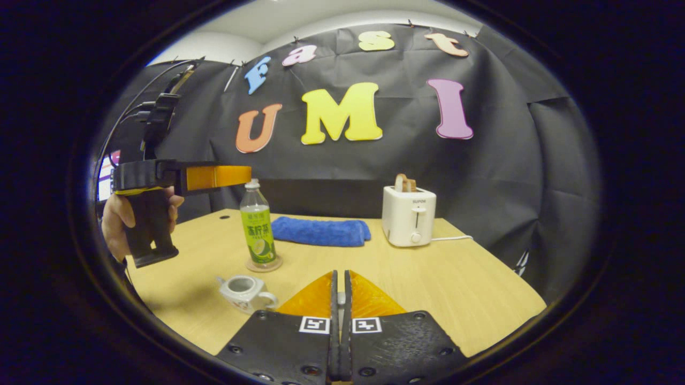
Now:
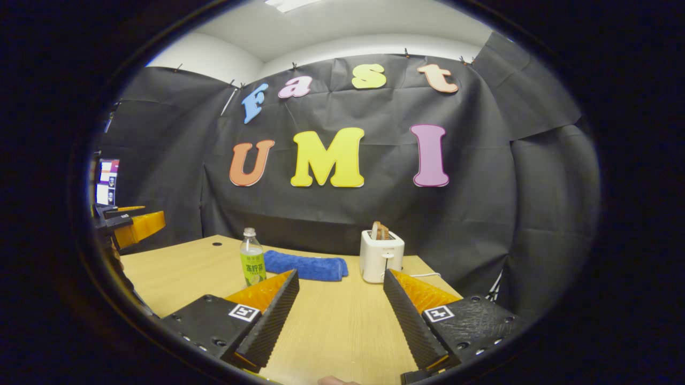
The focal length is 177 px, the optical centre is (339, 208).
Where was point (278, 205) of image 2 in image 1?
[289, 168]
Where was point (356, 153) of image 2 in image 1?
[371, 105]
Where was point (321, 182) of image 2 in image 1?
[335, 137]
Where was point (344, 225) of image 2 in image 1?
[363, 183]
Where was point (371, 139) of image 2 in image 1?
[386, 92]
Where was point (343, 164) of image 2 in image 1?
[358, 117]
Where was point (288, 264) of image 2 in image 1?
[301, 229]
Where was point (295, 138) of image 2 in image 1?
[304, 97]
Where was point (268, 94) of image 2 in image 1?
[271, 65]
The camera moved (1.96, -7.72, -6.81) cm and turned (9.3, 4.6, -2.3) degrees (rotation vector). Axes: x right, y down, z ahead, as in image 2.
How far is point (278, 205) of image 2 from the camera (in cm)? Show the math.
In image 1: (289, 168)
Lens distortion: too large to triangulate
Depth ~ 82.4 cm
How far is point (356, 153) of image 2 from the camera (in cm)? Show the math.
In image 1: (371, 105)
Lens distortion: too large to triangulate
Depth ~ 71.6 cm
